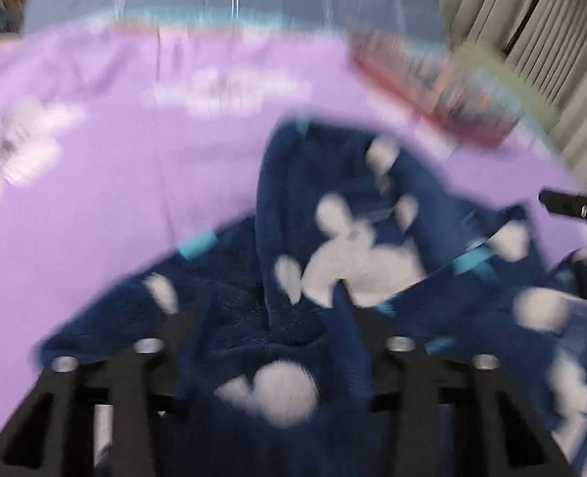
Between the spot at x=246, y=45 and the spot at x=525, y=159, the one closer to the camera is the spot at x=525, y=159.
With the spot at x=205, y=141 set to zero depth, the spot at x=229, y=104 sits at 54 mm.
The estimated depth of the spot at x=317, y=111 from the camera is 318 mm.
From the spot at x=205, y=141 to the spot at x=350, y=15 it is 878 mm.
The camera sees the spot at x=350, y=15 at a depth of 778 mm.
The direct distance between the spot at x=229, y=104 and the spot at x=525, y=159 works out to 527 mm.
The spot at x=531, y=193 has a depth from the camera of 352 mm.
